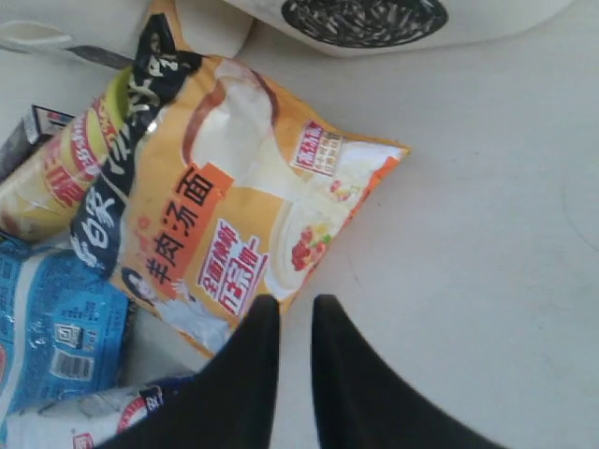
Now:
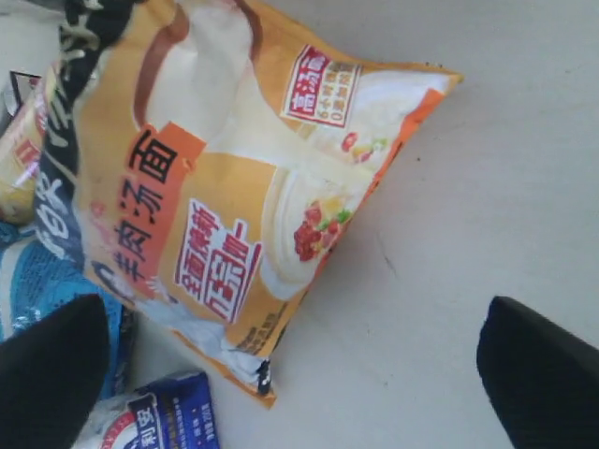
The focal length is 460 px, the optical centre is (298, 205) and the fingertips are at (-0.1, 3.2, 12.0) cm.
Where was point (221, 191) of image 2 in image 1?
[243, 214]
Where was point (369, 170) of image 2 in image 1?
[347, 207]
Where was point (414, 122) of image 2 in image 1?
[377, 177]
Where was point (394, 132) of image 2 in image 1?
[365, 183]
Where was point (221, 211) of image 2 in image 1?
[241, 229]
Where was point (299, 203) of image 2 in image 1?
[298, 227]
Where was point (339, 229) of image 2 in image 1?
[323, 249]
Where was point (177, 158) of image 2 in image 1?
[213, 188]
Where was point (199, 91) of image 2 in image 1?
[231, 142]
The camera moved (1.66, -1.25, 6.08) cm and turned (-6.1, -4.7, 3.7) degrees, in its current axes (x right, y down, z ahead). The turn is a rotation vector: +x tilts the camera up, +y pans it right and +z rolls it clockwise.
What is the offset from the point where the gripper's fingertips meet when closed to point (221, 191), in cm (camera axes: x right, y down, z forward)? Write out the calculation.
In image 1: (243, 214)
Lens distortion: small
With the camera's turn undone = (243, 214) rotated by (6.1, 4.7, -3.7) degrees = (280, 167)
Shift in x = 280 − 221 = 59 px
Pixels from centre = 280 − 298 = -18 px
Depth = (focal length × move right − pixels from centre × move ahead) ÷ shift = (460 × 1.66 − (-18) × 6.08) ÷ 59 = (763.6 − (-109.44)) ÷ 59 = 873.04 ÷ 59 = 14.8 cm
Right of the camera = (x − centre x) × depth ÷ focal length = (221 − 298) × 14.8 ÷ 460 = -2.5 cm
Down from the camera = (y − centre y) × depth ÷ focal length = (191 − 205) × 14.8 ÷ 460 = -0.5 cm
Offset = (right, down, depth) − fingertips = (-2.5, -0.5, 14.8) − (-0.1, 3.2, 12.0) = (-2.4, -3.7, 2.8) cm
Would closing now pinch that exact spot? no
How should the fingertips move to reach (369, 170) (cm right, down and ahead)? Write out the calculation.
In image 1: (347, 207)
Lens distortion: small
With the camera's turn undone = (347, 207) rotated by (6.1, 4.7, -3.7) degrees = (384, 153)
Shift in y = 153 − 170 = -17 px
Pixels from centre = 153 − 205 = -52 px
Depth = (focal length × move down − pixels from centre × move ahead) ÷ shift = (460 × (-1.25) − (-52) × 6.08) ÷ (-17) = (-575 − (-316.16)) ÷ (-17) = -258.84 ÷ (-17) = 15.2 cm
Right of the camera = (x − centre x) × depth ÷ focal length = (369 − 298) × 15.2 ÷ 460 = 2.3 cm
Down from the camera = (y − centre y) × depth ÷ focal length = (170 − 205) × 15.2 ÷ 460 = -1.2 cm
Offset = (right, down, depth) − fingertips = (2.3, -1.2, 15.2) − (-0.1, 3.2, 12.0) = (2.4, -4.4, 3.2) cm
Would closing now pinch that exact spot? no
